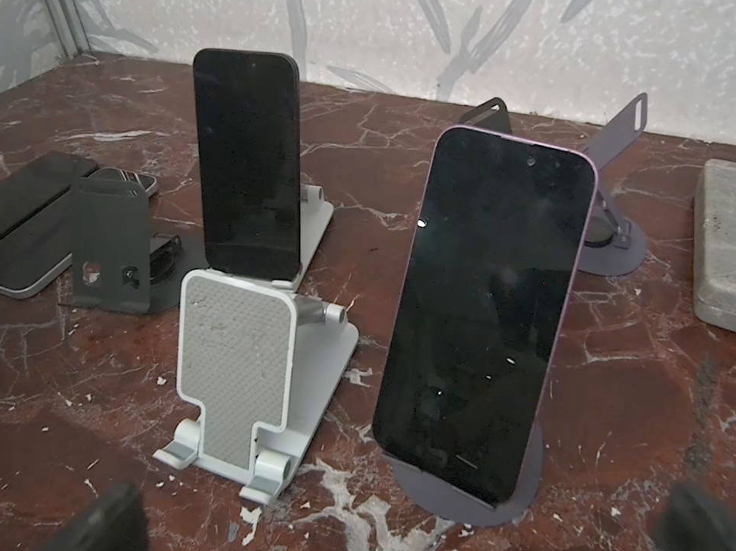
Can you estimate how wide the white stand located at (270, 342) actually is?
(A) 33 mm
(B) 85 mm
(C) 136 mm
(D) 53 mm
(B) 85 mm

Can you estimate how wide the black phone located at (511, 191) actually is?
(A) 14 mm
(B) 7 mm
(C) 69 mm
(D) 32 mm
(C) 69 mm

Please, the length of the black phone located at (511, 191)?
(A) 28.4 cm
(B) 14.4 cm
(B) 14.4 cm

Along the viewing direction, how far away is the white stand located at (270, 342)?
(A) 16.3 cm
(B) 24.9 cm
(B) 24.9 cm

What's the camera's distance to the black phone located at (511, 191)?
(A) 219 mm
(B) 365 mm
(A) 219 mm

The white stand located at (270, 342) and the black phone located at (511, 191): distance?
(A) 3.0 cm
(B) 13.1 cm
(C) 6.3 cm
(B) 13.1 cm

